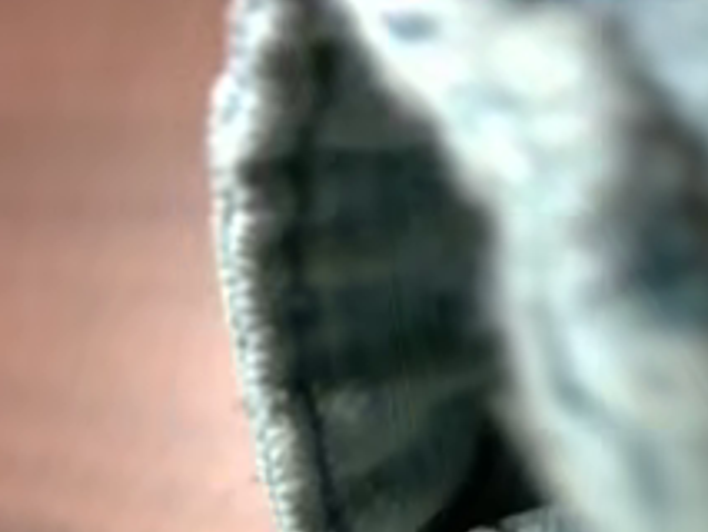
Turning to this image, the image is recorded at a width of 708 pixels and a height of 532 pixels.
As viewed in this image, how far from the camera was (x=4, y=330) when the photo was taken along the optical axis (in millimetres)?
511

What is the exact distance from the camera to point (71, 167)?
0.529 metres

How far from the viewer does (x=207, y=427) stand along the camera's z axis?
17.54 inches

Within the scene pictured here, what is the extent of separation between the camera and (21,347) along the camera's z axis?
0.504 metres

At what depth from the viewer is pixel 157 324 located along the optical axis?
475 mm

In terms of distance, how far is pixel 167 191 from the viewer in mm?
499

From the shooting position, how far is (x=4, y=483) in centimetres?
48.1

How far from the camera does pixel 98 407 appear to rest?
0.474 meters
